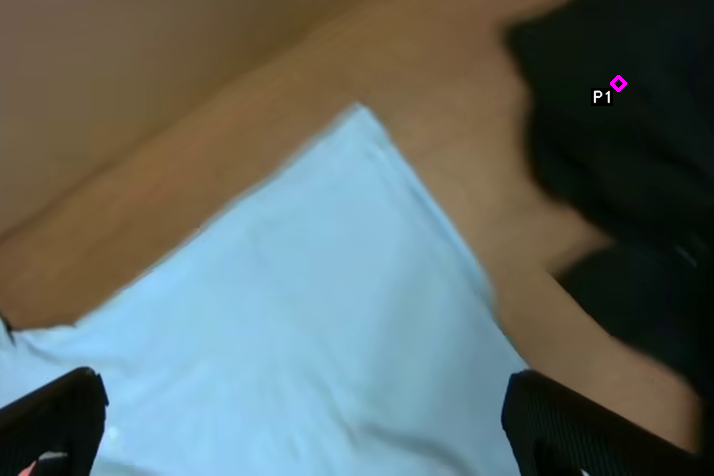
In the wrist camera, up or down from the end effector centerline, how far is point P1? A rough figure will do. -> up by 0.03 m
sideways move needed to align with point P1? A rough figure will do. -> right by 0.26 m
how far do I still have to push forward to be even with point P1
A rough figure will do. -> about 0.30 m
